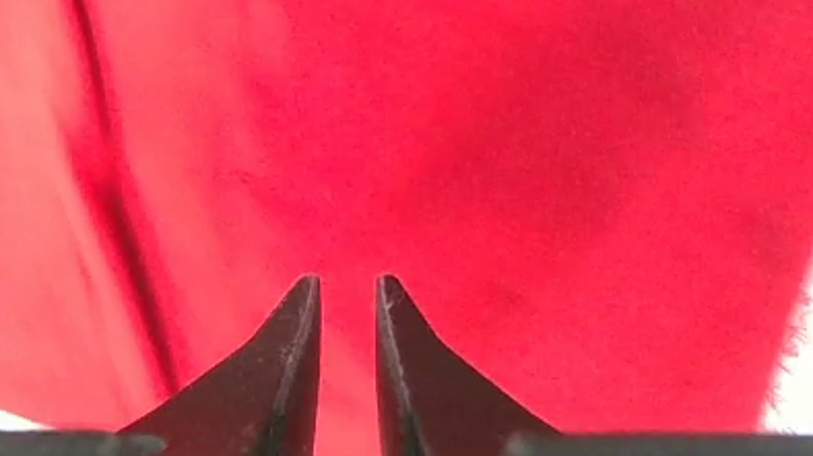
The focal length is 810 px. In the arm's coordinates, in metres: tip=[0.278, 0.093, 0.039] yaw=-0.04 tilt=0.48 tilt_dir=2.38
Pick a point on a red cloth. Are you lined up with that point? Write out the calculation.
Red cloth: pixel (157, 3)
Where the gripper would land: (393, 217)
Offset right in the picture: about -0.055 m
Offset up in the picture: about 0.038 m
Picture right, in the arm's axes = (cos(yaw), sin(yaw)) = (cos(-0.04), sin(-0.04)) = (0.999, -0.040)
Picture up, in the arm's axes = (-sin(yaw), cos(yaw)) = (0.040, 0.999)
Move = offset right * picture right + offset up * picture up = -0.055 * (0.999, -0.040) + 0.038 * (0.040, 0.999) = (-0.053, 0.040) m
Target = tip + move = (0.278, 0.093) + (-0.053, 0.040) = (0.225, 0.133) m
Distance to move = sqrt((-0.053)^2 + 0.040^2) = 0.066 m
Lined up (within 0.02 m)? 0.066 >= 0.02, so no
